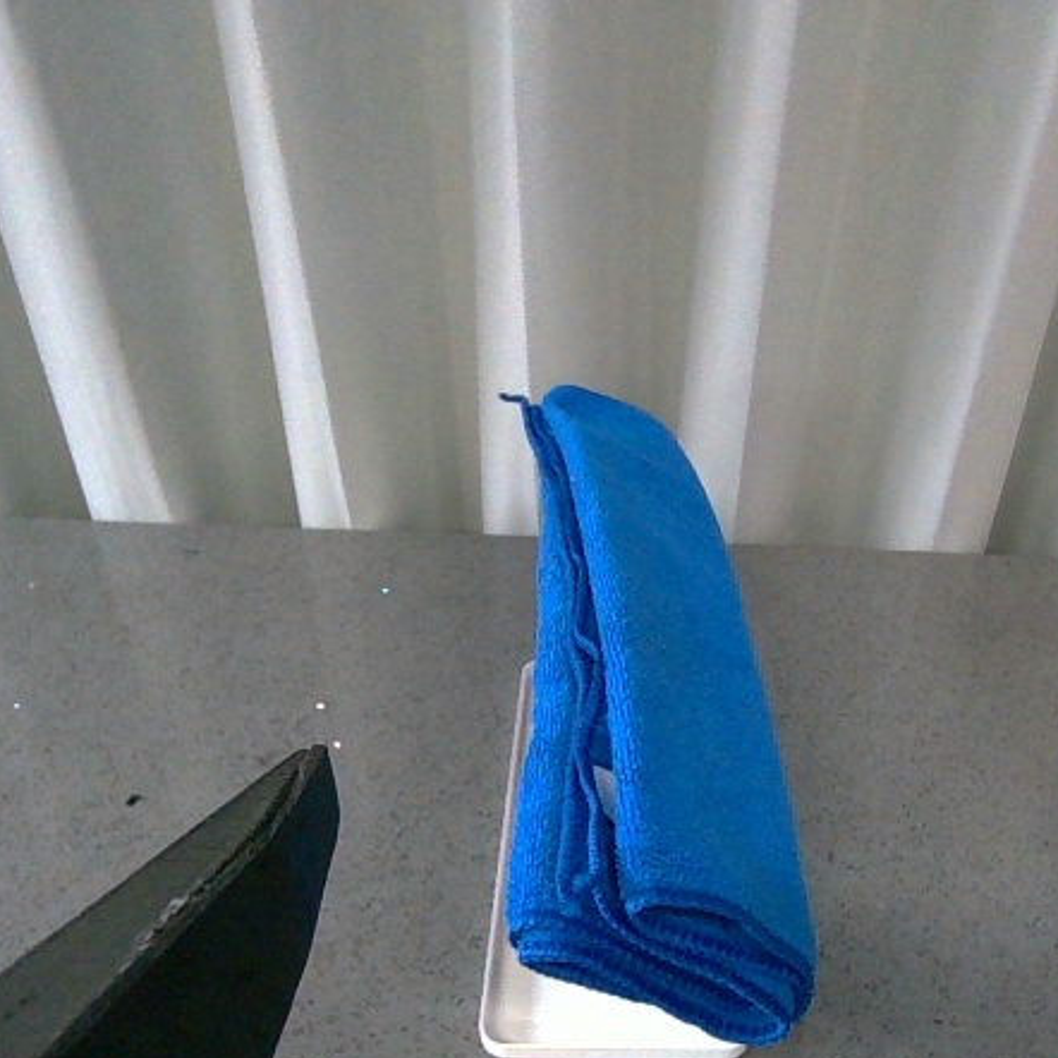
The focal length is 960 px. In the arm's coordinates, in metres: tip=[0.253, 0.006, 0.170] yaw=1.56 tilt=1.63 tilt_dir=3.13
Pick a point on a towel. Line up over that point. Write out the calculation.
Towel: pixel (664, 695)
Going straight down, the gripper lands: below the image
Offset right in the image ≈ 0.009 m
Offset up in the image ≈ 0.199 m
Image right, in the arm's axes = (cos(yaw), sin(yaw)) = (cos(1.56), sin(1.56)) = (0.011, 1.000)
Image up, in the arm's axes = (-sin(yaw), cos(yaw)) = (-1.000, 0.011)
Move = offset right × image right + offset up × image up = 0.009 × (0.011, 1.000) + 0.199 × (-1.000, 0.011) = (-0.199, 0.011) m
New position = tip + move = (0.253, 0.006) + (-0.199, 0.011) = (0.054, 0.017) m
Length of the move = √((-0.199)² + 0.011²) = 0.199 m
Already lined up (within 0.02 m)? 0.199 ≥ 0.02, so no
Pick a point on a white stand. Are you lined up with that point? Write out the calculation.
White stand: pixel (520, 1008)
Going straight down, the gripper lands: below the image
Offset right in the image ≈ -0.043 m
Offset up in the image ≈ 0.186 m
Image right, in the arm's axes = (cos(yaw), sin(yaw)) = (cos(1.56), sin(1.56)) = (0.011, 1.000)
Image up, in the arm's axes = (-sin(yaw), cos(yaw)) = (-1.000, 0.011)
Move = offset right × image right + offset up × image up = -0.043 × (0.011, 1.000) + 0.186 × (-1.000, 0.011) = (-0.186, -0.041) m
New position = tip + move = (0.253, 0.006) + (-0.186, -0.041) = (0.067, -0.035) m
Length of the move = √((-0.186)² + (-0.041)²) = 0.190 m
Lined up (within 0.02 m)? 0.190 ≥ 0.02, so no
